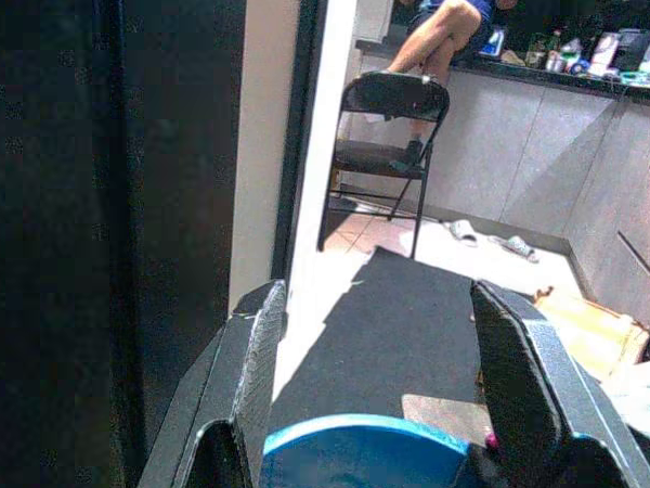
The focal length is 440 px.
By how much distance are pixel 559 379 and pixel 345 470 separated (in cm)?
37.2

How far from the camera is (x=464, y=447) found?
0.369 metres

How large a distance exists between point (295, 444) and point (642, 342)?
114.0 centimetres

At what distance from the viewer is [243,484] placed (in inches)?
2.96

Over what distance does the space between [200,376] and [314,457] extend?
0.341 meters

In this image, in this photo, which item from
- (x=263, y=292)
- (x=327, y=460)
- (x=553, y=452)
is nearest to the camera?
(x=553, y=452)

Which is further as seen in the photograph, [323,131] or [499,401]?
[323,131]

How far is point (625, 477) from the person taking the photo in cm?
6.0

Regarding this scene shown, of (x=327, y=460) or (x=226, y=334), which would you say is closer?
(x=226, y=334)

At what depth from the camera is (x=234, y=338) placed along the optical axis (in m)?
0.084

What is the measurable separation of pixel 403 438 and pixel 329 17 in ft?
2.902

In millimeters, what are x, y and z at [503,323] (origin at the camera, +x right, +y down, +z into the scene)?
(37, 16, 91)

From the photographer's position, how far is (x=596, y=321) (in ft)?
3.879

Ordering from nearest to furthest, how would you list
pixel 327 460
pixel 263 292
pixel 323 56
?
pixel 263 292
pixel 327 460
pixel 323 56

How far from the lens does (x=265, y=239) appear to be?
107.6cm

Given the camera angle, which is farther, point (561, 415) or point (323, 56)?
point (323, 56)

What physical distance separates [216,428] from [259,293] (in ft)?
0.129

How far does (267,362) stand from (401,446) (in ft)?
1.118

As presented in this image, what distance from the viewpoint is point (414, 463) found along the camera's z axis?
1.272 ft

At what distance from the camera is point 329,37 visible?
3.260 ft

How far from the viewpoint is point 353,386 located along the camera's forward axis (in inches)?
44.73

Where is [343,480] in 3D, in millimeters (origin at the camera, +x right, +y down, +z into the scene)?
(18, 217, 405)

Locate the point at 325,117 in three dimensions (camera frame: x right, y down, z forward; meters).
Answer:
(0.002, -0.319, 1.115)
